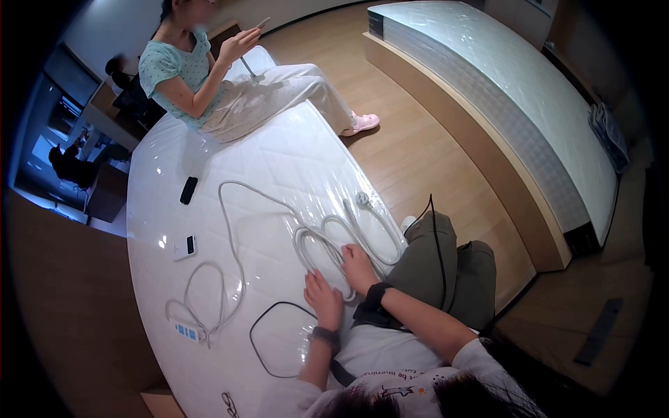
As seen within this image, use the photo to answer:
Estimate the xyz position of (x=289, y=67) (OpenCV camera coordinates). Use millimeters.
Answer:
(-189, -637, 736)

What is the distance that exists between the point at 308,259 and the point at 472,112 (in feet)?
3.38

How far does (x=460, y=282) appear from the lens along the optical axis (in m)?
0.46

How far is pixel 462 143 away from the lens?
99.2cm

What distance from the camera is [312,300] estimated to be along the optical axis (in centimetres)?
48.7

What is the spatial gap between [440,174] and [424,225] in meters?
0.66

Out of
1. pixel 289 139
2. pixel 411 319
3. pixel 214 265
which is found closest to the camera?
pixel 411 319

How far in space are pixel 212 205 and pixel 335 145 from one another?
1.509 feet

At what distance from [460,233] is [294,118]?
912 mm

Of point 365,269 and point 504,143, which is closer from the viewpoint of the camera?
point 365,269

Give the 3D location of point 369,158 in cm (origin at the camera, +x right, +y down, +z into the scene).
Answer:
(20.0, -32.4, 114.4)

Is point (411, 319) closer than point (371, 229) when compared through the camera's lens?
Yes

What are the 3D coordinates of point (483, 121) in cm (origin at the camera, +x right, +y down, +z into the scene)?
(73.1, -46.4, 77.2)

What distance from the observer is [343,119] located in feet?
3.28

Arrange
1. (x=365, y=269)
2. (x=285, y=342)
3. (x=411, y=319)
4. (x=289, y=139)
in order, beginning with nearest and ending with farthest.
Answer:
(x=411, y=319)
(x=365, y=269)
(x=285, y=342)
(x=289, y=139)

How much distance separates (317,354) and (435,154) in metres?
1.09

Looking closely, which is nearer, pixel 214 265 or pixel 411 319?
pixel 411 319

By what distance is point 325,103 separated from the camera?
79.4cm

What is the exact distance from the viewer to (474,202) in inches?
36.49

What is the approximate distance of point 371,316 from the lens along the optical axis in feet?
1.34

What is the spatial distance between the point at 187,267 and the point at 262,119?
597mm

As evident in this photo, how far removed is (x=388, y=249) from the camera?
52.9cm

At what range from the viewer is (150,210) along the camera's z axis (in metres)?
0.75
